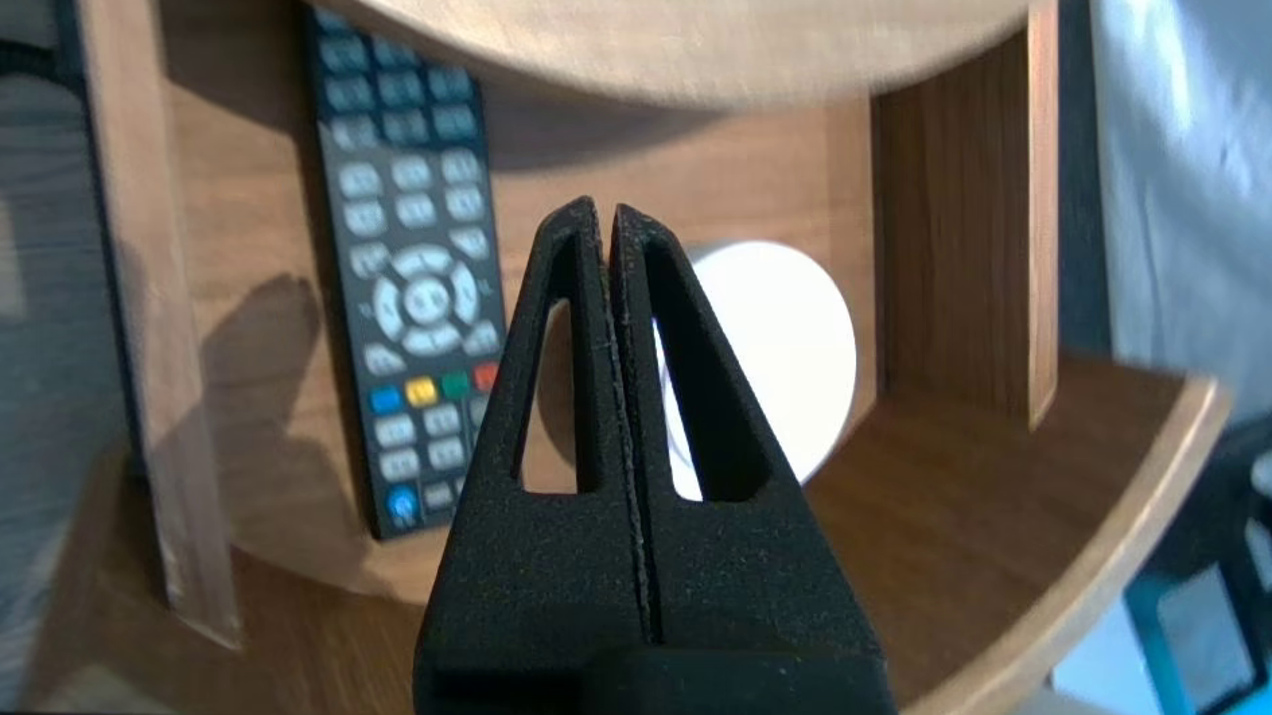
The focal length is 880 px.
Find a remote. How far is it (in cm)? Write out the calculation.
Location: (397, 101)
Edge pixels: (339, 276), (497, 257)
Apparent size = √((497 - 339)² + (276 - 257)²) = 159 px
True size ≈ 4.6 cm
Distance = focal length × true size / apparent size = 880 × 4.6 / 159 = 25.5 cm
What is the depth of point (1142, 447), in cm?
26.2
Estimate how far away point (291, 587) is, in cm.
24.6
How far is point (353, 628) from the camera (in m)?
0.242
